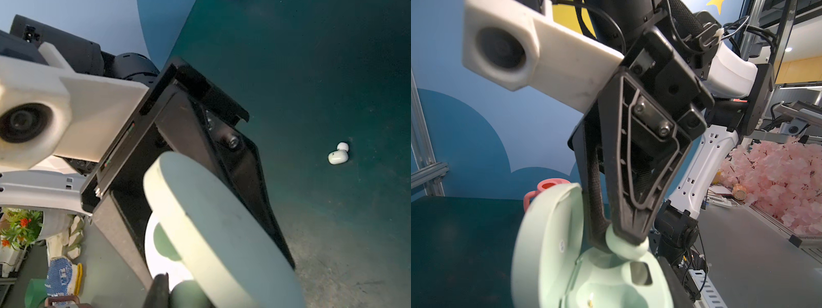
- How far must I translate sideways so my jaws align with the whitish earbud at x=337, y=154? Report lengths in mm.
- 184 millimetres to the right
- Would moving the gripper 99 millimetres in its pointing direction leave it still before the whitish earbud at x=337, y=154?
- yes
